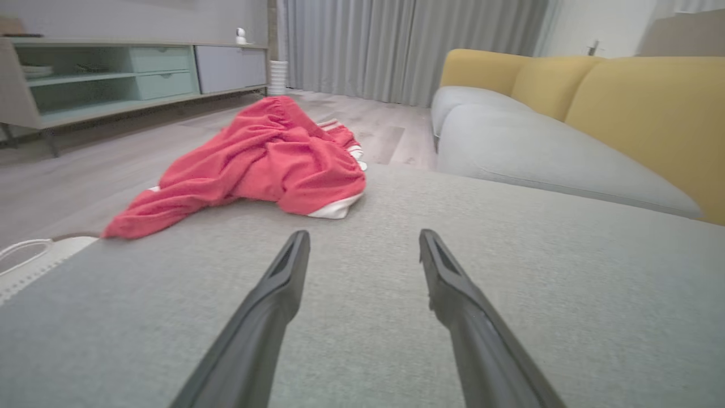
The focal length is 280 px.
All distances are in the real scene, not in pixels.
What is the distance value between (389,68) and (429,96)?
0.61 metres

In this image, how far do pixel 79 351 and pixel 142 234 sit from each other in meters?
0.12

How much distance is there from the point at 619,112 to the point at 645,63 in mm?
194

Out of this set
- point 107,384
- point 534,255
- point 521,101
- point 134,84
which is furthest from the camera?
point 521,101

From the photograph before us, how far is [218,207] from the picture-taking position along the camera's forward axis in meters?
0.32

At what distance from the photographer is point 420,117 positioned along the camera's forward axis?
9.546 ft

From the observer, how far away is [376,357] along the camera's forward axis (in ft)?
0.59

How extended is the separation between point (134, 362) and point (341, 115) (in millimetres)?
2600

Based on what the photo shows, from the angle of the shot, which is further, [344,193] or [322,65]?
[322,65]

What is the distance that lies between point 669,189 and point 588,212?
1.587 ft

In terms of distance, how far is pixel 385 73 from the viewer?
3.48m

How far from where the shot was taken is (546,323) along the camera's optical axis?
0.671 feet

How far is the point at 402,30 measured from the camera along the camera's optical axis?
3234 millimetres

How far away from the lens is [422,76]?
3407 mm

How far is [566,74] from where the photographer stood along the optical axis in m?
1.50

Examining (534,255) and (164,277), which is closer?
(164,277)

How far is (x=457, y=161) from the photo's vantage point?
78.8 cm

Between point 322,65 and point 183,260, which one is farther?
point 322,65

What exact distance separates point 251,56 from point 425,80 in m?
2.05

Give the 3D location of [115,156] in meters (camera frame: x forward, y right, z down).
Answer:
(1.314, -1.217, -0.293)

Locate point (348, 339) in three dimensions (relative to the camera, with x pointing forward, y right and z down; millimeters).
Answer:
(189, -10, 85)

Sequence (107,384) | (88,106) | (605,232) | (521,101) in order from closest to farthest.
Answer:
(107,384) → (605,232) → (88,106) → (521,101)

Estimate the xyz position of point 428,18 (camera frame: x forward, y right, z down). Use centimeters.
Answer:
(313.2, 75.6, -227.7)
